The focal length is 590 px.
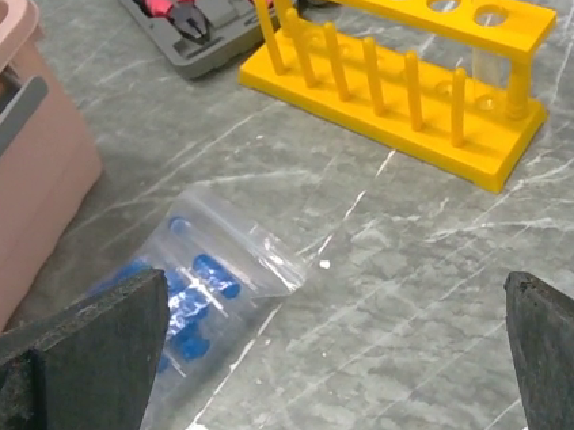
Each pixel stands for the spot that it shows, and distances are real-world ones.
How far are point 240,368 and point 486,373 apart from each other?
143mm

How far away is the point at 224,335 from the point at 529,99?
0.259 metres

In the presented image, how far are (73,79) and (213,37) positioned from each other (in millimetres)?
135

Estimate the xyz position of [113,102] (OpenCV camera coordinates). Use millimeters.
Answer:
(-147, -97, 524)

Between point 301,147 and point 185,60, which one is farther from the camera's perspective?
point 185,60

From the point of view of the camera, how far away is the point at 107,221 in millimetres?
449

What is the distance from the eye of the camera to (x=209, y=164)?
45.6 cm

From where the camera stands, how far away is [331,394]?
1.095 feet

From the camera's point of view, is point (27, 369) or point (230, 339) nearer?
point (27, 369)

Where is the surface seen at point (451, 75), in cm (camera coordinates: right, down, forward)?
(12.3, -10.4, 42.6)

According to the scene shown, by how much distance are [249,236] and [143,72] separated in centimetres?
23.2

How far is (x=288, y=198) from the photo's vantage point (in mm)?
419

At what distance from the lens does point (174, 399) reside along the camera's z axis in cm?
35.1

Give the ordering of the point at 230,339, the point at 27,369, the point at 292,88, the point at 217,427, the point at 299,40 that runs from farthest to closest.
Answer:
the point at 292,88 > the point at 299,40 > the point at 230,339 > the point at 217,427 > the point at 27,369

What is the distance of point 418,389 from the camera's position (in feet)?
1.056

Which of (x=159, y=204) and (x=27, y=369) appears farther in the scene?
(x=159, y=204)

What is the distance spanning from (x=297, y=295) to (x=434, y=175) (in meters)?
0.125

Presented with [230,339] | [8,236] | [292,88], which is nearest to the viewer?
[230,339]

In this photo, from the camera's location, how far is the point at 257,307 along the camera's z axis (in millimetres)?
365

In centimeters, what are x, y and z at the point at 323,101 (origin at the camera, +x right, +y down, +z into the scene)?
(2.9, -8.6, 44.3)

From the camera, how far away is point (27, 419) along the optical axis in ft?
0.304

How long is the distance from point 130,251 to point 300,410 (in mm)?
172

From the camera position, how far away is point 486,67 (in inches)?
14.71
